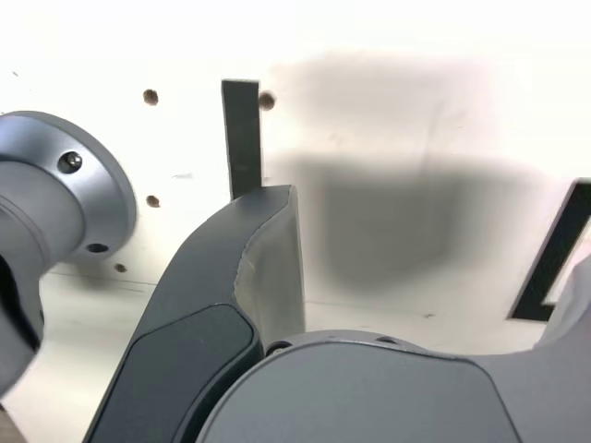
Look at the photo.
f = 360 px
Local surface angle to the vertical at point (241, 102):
90 deg
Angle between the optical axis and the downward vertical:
32 deg
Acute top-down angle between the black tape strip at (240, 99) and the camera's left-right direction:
89 deg
